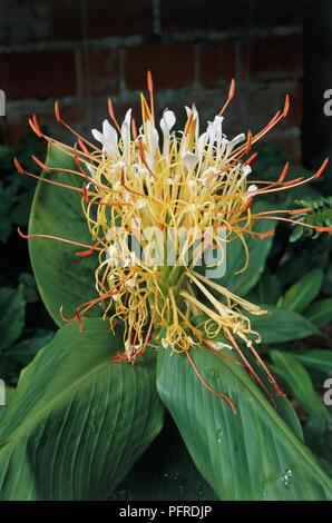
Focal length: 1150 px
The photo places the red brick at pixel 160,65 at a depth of 1.64 meters.
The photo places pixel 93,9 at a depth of 1.62 meters.
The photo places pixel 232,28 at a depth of 1.66 meters.
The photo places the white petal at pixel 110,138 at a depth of 0.89 meters.
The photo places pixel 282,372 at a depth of 1.39 meters.
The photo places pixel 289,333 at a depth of 1.33 meters.
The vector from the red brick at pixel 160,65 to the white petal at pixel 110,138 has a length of 0.78 meters.
